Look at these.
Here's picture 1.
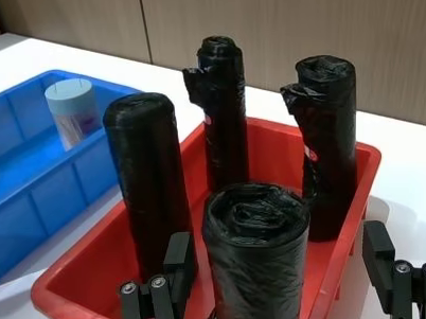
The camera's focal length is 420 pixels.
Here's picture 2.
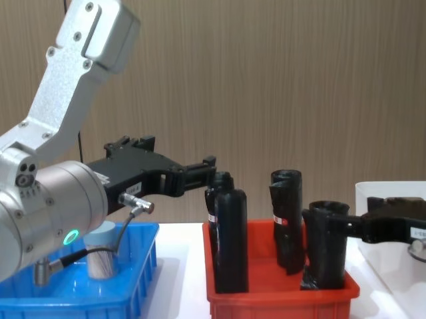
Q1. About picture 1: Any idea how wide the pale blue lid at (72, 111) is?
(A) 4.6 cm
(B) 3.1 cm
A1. (A)

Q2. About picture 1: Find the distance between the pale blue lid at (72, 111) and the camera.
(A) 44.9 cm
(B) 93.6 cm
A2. (A)

